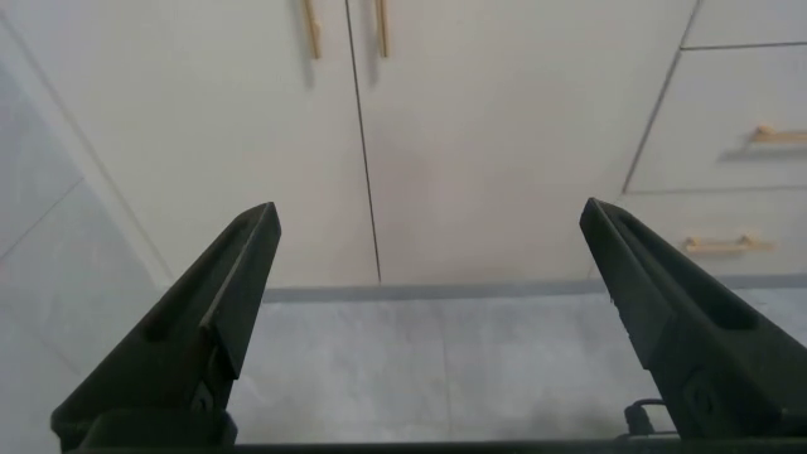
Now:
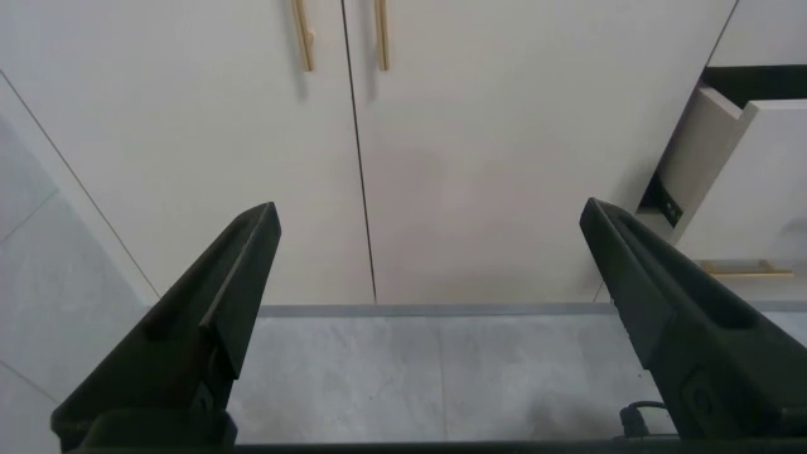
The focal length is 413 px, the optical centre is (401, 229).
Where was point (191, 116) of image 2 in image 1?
[206, 104]
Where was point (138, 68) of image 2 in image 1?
[158, 60]
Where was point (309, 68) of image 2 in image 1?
[316, 56]
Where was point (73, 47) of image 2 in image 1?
[100, 41]
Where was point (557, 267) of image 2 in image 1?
[554, 248]
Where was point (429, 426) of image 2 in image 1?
[433, 401]
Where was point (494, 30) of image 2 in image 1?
[486, 18]
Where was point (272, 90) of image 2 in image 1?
[282, 78]
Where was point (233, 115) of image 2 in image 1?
[246, 102]
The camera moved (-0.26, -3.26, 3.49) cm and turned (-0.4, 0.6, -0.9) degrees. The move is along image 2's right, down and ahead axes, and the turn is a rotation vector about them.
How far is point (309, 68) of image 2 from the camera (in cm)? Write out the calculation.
In image 1: (316, 56)
Lens distortion: small
With the camera's turn undone = (316, 56) rotated by (0.4, -0.6, 0.9) degrees = (314, 51)
Parallax in y = 51 - 68 = -17 px
Pixels from centre = 51 - 229 = -178 px
Depth = (focal length · move down - pixels from centre · move ahead) / parallax = (413 · (-3.26) - (-178) · 3.49) / (-17) = (-1346.38 - (-621.22)) / (-17) = -725.16 / (-17) = 42.7 cm
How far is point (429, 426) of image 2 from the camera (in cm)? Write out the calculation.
In image 1: (433, 401)
Lens distortion: small
With the camera's turn undone = (433, 401) rotated by (0.4, -0.6, 0.9) degrees = (426, 398)
Parallax in y = 398 - 426 = -28 px
Pixels from centre = 398 - 229 = 169 px
Depth = (focal length · move down - pixels from centre · move ahead) / parallax = (413 · (-3.26) - 169 · 3.49) / (-28) = (-1346.38 - 589.81) / (-28) = -1936.19 / (-28) = 69.1 cm
